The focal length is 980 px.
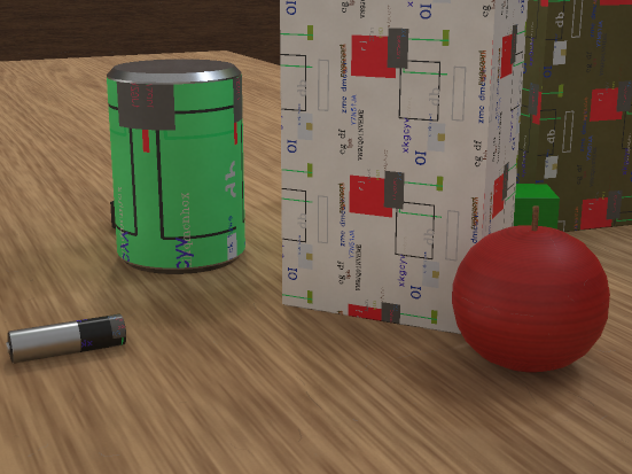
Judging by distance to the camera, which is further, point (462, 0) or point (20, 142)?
point (20, 142)

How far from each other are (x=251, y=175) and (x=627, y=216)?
289 millimetres

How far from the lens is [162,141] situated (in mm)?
514

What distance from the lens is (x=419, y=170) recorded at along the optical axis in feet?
1.456

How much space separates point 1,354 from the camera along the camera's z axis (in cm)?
43.4

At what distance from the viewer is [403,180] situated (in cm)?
44.8

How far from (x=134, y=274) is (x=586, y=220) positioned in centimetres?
28.6

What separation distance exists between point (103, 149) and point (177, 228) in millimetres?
362

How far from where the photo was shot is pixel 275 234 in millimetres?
613

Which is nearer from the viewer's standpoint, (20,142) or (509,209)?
(509,209)

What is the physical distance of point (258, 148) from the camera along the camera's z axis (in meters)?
0.869

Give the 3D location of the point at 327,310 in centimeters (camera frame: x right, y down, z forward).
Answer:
(0.6, 3.6, 48.3)

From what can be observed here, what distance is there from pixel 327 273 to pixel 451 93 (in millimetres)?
108

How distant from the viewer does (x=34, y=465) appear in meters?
0.341

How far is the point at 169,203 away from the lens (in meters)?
0.523

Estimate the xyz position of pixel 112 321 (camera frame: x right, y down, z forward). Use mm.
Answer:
(-91, 38, 436)
